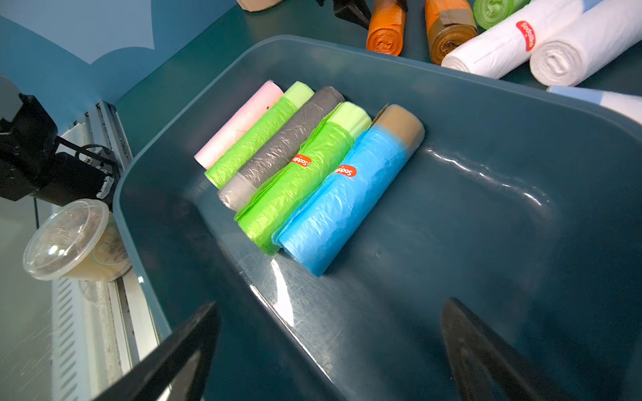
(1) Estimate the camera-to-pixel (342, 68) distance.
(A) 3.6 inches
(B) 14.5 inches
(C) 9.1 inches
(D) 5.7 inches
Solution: C
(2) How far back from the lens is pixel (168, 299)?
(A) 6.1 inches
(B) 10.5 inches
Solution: A
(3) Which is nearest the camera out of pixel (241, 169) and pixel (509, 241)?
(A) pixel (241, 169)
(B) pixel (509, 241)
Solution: B
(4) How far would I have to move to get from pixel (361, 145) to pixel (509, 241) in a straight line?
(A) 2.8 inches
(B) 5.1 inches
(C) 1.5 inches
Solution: B
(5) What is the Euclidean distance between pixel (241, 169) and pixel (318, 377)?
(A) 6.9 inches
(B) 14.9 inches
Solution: A
